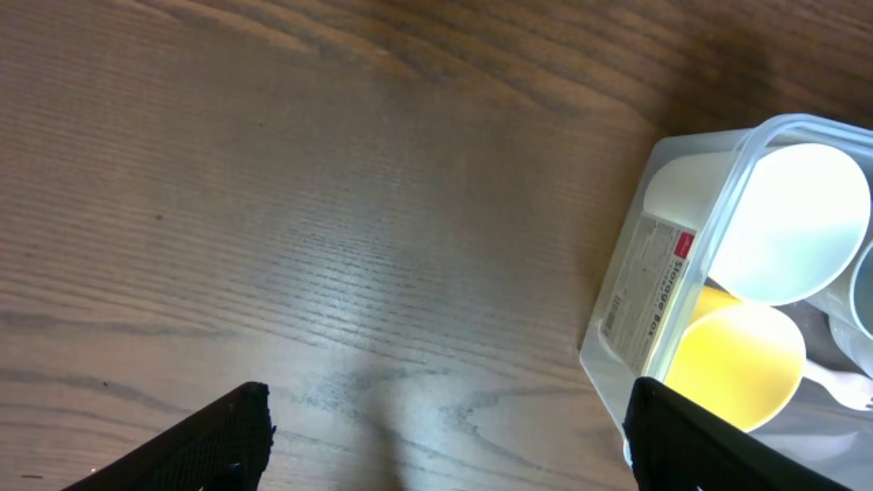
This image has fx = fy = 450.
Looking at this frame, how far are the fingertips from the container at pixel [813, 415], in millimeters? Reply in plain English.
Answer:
395 mm, roughly.
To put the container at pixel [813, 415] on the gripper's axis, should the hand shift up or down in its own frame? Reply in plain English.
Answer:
You'd move down.
